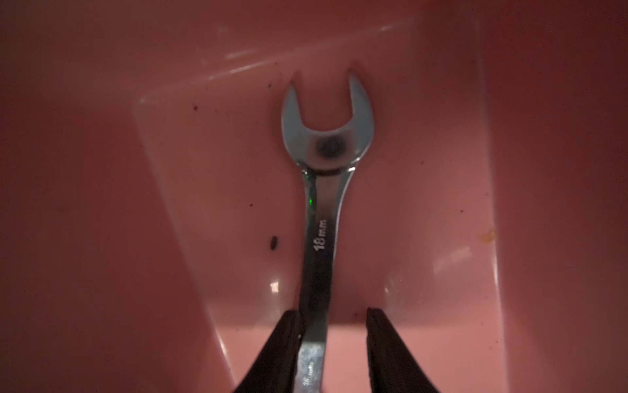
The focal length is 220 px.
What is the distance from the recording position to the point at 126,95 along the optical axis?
0.290ft

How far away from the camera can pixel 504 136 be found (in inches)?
3.42

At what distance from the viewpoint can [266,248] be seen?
0.335 ft

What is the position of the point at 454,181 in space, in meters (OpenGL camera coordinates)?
(0.058, 0.006, -0.094)

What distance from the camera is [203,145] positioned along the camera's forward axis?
0.310ft

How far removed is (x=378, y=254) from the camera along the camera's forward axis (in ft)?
0.330

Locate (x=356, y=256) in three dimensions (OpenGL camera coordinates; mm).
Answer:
(17, -25, -101)

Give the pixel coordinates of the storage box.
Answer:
(102, 204)

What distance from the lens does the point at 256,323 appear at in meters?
0.108

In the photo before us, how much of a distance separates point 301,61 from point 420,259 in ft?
0.309

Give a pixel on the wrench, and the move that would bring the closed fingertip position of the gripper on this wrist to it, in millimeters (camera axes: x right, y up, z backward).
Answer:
(326,149), offset (3, 69, 4)

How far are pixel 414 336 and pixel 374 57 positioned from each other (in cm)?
11.9

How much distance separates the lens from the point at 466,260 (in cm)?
10.0

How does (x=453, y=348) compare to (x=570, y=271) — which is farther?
(x=453, y=348)

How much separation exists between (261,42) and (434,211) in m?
0.095

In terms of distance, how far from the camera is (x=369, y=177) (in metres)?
0.095

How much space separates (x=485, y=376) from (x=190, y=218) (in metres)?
0.159

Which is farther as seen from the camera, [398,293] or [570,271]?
[398,293]
